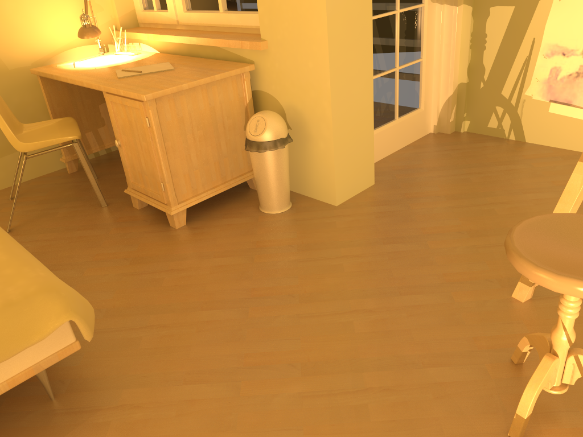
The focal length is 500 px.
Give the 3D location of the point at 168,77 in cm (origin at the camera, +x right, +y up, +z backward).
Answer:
(-63, 73, -259)

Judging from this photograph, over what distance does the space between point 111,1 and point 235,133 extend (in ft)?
5.24

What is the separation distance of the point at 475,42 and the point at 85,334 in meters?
2.92

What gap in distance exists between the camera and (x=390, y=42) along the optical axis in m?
3.00

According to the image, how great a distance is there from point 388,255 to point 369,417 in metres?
0.89

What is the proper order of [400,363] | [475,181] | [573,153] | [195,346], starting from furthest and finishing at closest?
[573,153] → [475,181] → [195,346] → [400,363]

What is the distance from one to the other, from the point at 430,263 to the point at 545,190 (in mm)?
953

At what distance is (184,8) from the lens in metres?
3.20

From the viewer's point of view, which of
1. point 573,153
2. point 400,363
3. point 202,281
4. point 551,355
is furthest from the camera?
point 573,153

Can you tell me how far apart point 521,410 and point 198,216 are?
1.87 m

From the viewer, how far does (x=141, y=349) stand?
1.86 m

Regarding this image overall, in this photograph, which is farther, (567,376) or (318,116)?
(318,116)

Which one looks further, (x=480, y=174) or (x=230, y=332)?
(x=480, y=174)

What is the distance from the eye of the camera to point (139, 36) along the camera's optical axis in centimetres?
336

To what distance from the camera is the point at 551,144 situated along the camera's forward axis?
318cm

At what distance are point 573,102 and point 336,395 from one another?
46.2 inches

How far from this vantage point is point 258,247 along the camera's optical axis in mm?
2419

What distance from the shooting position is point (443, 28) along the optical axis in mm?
3264

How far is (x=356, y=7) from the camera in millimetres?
2396

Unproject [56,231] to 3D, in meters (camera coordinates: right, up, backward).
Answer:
(-1.28, -0.07, -2.76)

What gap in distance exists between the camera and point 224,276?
2232 millimetres

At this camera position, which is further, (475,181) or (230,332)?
(475,181)

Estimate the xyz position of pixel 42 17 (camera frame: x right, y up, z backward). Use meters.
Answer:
(-1.61, 1.30, -3.26)
